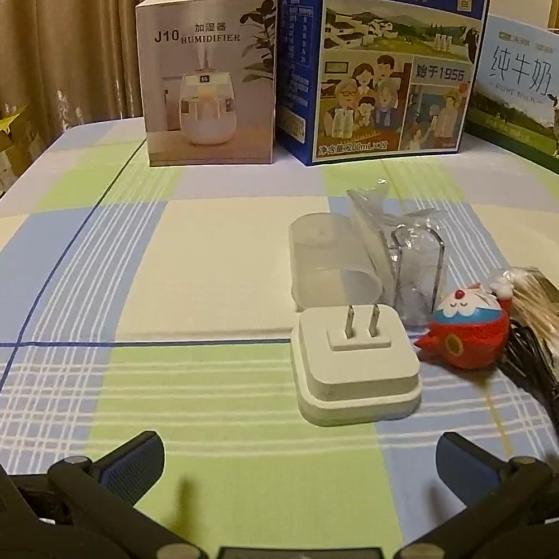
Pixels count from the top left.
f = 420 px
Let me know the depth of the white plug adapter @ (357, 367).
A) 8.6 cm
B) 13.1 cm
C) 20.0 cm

C) 20.0 cm

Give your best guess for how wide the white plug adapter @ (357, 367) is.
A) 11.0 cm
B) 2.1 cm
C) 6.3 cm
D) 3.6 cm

C) 6.3 cm

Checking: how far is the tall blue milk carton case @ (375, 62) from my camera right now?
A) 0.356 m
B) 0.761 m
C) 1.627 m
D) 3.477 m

A) 0.356 m

